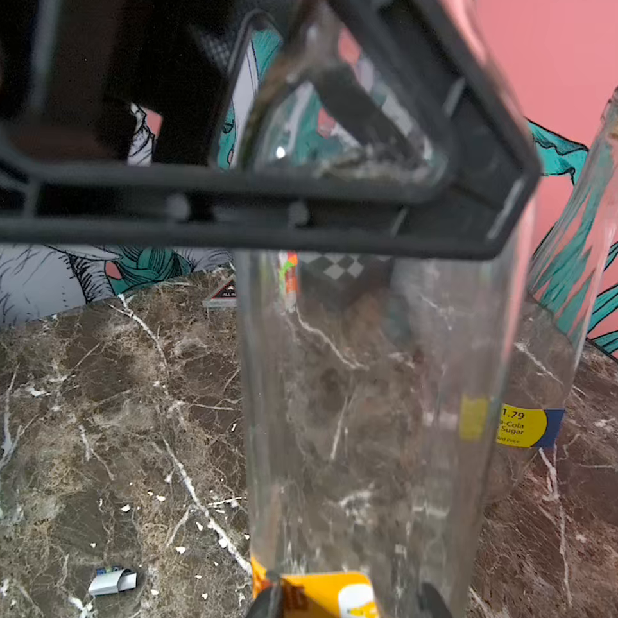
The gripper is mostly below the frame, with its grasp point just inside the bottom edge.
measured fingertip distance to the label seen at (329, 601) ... 11 millimetres
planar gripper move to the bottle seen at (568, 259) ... 137 millimetres right and 20 millimetres up
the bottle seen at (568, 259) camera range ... 266 millimetres
